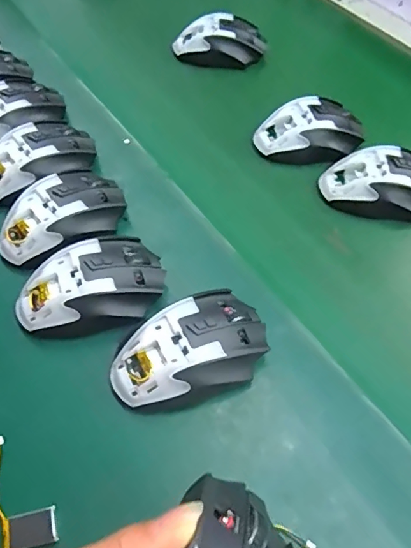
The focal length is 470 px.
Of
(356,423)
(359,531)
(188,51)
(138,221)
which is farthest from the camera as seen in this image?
(188,51)

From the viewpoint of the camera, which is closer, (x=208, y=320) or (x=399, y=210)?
(x=208, y=320)

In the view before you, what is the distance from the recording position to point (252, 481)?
0.317m

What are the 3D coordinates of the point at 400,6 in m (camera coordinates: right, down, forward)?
(0.289, -0.398, 0.710)

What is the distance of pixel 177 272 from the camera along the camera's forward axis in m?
0.427

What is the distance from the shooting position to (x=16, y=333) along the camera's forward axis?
364 mm

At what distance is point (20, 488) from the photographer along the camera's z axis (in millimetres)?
304

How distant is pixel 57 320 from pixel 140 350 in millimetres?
71

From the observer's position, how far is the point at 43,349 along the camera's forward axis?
0.359 metres

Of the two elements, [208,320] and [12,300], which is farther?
[12,300]

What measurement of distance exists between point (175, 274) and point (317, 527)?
22.3 centimetres

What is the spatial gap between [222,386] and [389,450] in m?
0.120

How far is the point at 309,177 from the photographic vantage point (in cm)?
49.1

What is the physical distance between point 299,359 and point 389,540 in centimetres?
12.5

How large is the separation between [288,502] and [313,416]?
6.0cm

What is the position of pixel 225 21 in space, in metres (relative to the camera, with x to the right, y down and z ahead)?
(0.026, -0.320, 0.597)

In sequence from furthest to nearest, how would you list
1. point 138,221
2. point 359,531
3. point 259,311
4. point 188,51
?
point 188,51 → point 138,221 → point 259,311 → point 359,531

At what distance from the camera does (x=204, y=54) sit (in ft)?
1.938

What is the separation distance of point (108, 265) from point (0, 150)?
7.14 inches

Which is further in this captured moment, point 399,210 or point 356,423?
point 399,210

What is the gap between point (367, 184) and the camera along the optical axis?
451 millimetres

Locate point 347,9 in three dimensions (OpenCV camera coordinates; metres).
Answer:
(0.208, -0.387, 0.697)

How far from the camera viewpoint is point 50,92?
0.512 m
